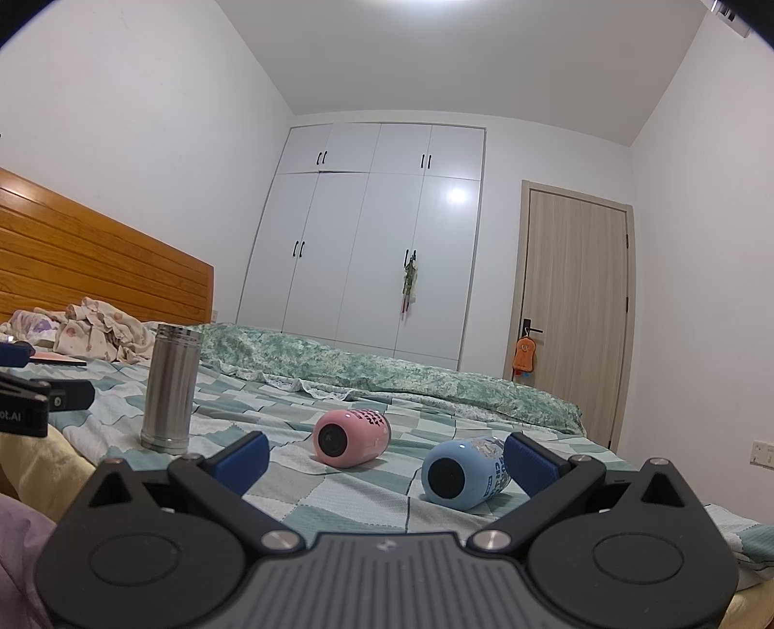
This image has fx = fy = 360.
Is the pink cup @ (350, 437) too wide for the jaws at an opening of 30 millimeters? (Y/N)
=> Y
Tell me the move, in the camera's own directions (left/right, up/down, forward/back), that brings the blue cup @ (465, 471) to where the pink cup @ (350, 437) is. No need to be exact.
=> 131 millimeters left / 13 millimeters up / 107 millimeters forward
